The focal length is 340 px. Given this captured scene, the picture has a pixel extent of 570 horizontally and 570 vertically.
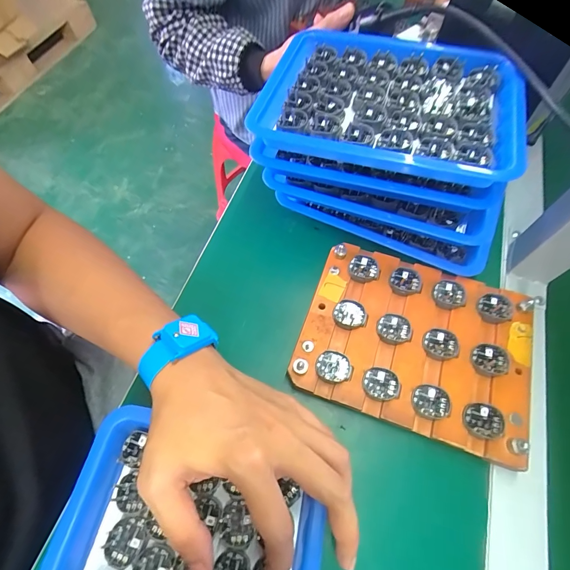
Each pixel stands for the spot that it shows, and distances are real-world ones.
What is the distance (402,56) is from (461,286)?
0.225m

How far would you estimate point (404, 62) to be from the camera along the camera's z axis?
1.053ft

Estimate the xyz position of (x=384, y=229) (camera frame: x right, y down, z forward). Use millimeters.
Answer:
(99, -56, 339)

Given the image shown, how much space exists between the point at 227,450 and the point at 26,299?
0.830ft

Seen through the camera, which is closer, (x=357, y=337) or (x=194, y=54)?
(x=357, y=337)

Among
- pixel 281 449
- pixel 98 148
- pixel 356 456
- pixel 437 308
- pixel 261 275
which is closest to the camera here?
pixel 281 449

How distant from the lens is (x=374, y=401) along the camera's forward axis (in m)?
0.266

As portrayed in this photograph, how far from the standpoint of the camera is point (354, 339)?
0.291m

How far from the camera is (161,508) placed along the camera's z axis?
195 millimetres

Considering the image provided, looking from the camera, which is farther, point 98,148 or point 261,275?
point 98,148

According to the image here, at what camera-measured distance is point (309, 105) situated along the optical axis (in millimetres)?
302

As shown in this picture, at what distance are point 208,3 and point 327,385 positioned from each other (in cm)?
58.3

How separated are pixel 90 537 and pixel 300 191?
0.314 meters

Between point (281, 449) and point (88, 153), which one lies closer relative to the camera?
point (281, 449)

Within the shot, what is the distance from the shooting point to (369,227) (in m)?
0.338

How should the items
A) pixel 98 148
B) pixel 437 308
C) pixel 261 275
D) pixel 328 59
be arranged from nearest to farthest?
pixel 437 308
pixel 328 59
pixel 261 275
pixel 98 148

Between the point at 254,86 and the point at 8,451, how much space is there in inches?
19.73

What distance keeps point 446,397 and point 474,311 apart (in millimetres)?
85

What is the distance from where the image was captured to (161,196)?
4.673 ft

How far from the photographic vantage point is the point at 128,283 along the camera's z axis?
297 millimetres

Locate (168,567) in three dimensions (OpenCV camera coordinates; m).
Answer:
(-0.077, 0.187, 0.224)

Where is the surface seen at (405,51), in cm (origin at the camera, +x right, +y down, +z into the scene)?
(11.3, -21.9, 31.8)

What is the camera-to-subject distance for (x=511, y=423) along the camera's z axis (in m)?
0.258
